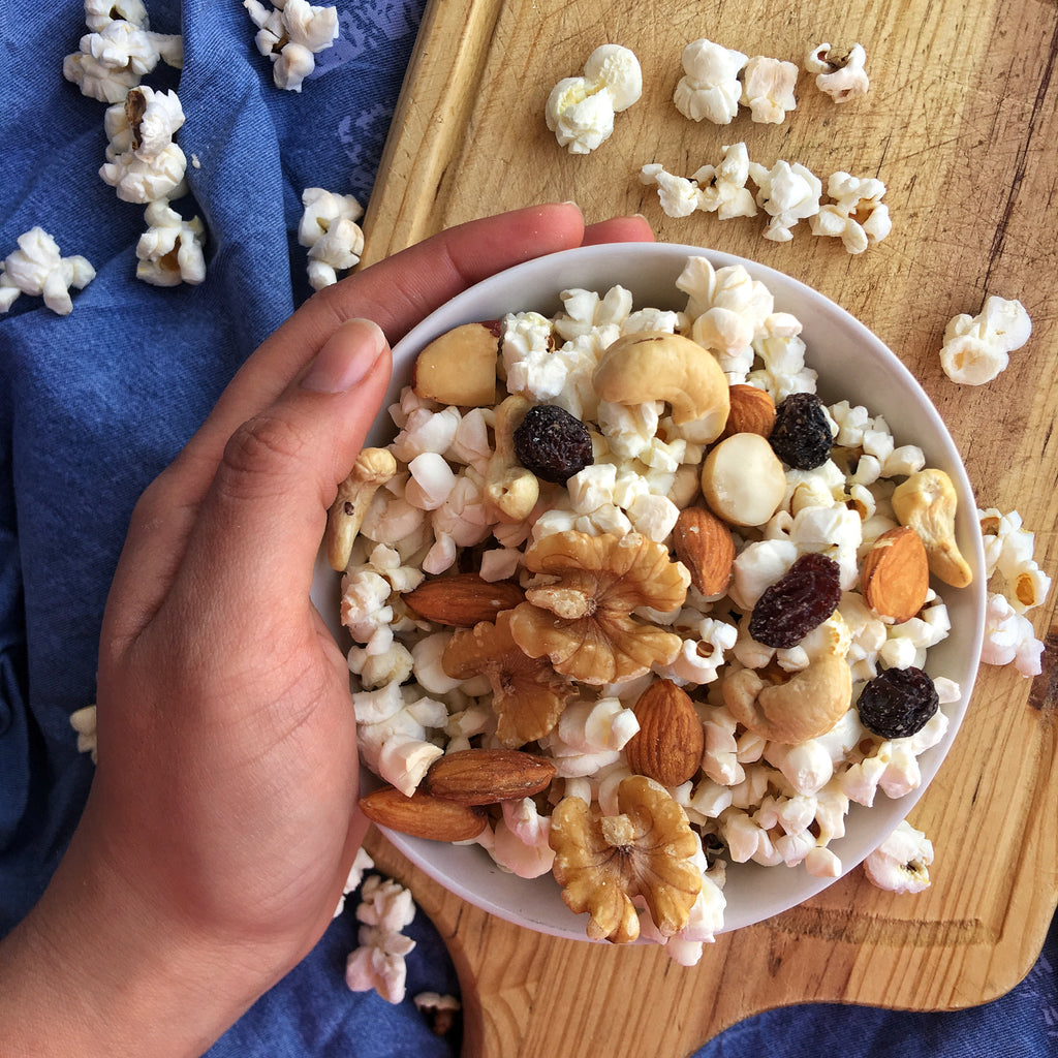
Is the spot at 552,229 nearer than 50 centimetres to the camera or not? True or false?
True

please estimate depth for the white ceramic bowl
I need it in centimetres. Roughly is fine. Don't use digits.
Twenty-nine centimetres

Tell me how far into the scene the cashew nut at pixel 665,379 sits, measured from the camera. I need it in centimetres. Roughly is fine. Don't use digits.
Twenty-six centimetres

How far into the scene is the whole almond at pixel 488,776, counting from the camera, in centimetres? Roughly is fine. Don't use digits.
Twenty-seven centimetres

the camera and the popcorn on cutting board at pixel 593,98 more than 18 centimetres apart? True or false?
True

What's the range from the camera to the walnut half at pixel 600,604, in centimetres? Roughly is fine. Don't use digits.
Twenty-six centimetres

